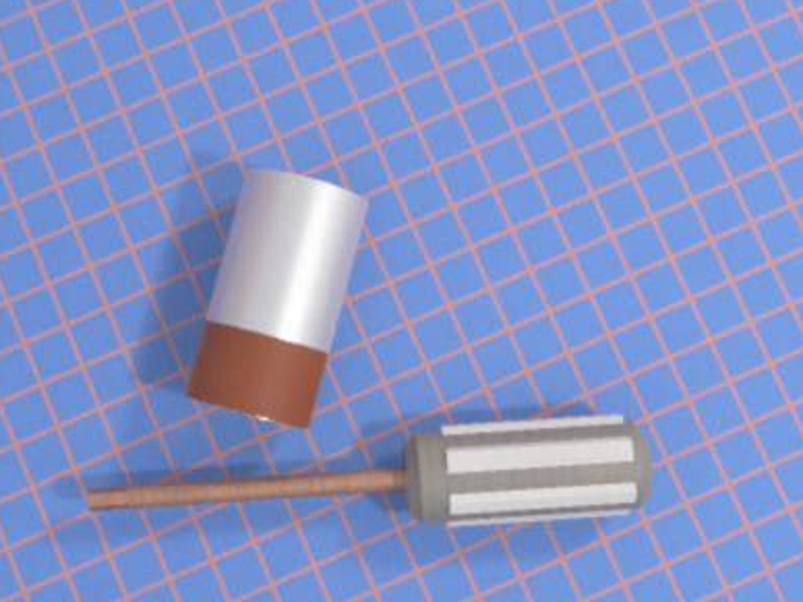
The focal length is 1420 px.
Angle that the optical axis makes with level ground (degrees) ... 85
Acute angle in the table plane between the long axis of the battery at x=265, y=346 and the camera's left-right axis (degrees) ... 75
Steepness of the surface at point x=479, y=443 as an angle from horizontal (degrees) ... 53
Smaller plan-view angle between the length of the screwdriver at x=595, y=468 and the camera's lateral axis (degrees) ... 4
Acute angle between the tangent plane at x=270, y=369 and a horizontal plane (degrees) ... 13
